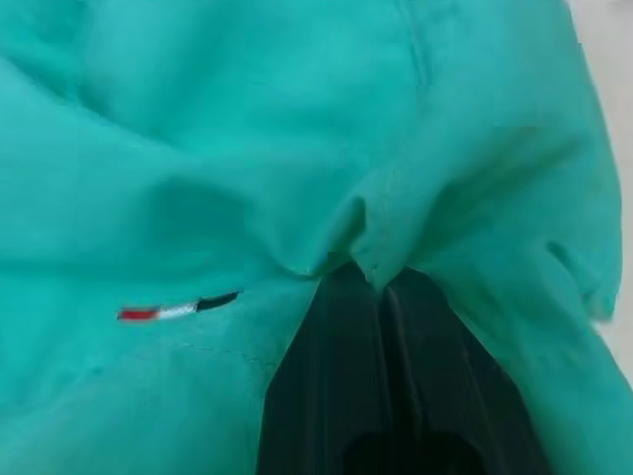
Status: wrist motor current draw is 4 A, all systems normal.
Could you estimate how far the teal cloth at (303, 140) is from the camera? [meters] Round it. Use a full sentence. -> The estimated depth of the teal cloth at (303, 140) from the camera is 0.10 m.
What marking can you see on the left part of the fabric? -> There is a small narrow strip of red, white and black on it.
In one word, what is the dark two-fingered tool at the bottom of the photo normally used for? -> Gripping
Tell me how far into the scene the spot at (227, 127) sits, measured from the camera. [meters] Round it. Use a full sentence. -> The camera's distance to the spot at (227, 127) comes out to 0.11 m.
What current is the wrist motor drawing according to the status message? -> The wrist motor is drawing 4 A.
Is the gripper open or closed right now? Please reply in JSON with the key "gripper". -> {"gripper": "closed"}
